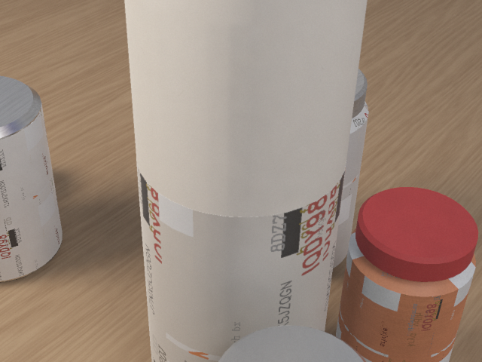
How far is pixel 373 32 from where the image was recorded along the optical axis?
76.6 centimetres

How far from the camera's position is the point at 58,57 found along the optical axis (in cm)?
70.8

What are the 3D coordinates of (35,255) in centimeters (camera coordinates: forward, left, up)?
(46.3, 12.7, -4.6)

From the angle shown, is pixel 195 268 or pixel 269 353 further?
pixel 195 268

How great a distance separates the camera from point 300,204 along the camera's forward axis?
283 millimetres

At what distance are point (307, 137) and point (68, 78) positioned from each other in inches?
17.94

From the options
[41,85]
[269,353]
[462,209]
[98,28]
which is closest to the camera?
[269,353]

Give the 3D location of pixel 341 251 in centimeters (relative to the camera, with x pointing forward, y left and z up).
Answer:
(47.2, -6.4, -4.5)

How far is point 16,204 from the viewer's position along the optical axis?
43.5cm

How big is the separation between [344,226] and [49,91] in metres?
0.323

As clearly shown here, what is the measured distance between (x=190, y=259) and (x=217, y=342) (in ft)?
0.153

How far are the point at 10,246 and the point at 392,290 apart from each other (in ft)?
0.762

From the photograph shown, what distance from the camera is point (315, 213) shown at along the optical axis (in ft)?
0.958

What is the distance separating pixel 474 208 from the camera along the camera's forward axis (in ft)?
1.761

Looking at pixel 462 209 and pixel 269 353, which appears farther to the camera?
pixel 462 209

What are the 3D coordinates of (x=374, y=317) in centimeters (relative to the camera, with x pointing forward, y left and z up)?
(36.0, -6.4, -6.6)

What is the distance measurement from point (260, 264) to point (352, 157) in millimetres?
151

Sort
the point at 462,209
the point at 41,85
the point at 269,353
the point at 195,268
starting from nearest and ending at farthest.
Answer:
the point at 269,353 → the point at 195,268 → the point at 462,209 → the point at 41,85

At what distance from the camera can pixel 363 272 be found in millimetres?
354

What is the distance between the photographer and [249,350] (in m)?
0.278

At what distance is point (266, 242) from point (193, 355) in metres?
0.077

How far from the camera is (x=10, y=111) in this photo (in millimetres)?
420

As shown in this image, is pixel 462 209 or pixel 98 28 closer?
pixel 462 209
